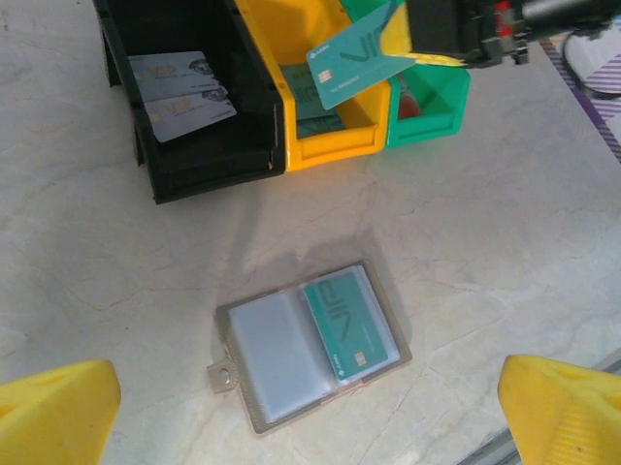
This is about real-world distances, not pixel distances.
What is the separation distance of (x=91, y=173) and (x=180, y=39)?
0.163 meters

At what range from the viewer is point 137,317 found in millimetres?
297

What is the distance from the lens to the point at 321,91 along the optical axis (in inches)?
13.30

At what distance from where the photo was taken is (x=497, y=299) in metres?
0.423

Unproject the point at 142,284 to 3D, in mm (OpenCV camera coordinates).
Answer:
(-132, 41, 308)

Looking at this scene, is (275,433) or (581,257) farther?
(581,257)

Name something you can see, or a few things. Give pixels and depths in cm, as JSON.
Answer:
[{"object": "teal credit card", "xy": [349, 325], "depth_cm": 34.3}, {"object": "grey card holder", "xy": [267, 354], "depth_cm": 31.7}, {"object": "black tray", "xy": [209, 160], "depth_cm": 31.5}]

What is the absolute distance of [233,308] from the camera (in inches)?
12.73

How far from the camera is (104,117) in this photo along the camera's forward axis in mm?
351

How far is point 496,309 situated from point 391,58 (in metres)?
0.289

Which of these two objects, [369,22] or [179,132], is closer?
[369,22]

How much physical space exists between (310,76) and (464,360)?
35.4 centimetres

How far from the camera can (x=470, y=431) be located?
13.90 inches

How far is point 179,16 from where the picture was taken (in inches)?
13.96

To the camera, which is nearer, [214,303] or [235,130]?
[214,303]

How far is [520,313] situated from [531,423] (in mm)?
399

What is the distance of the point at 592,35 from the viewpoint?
24.5cm

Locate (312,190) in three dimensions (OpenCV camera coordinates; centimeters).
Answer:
(0.8, -4.5, 39.7)
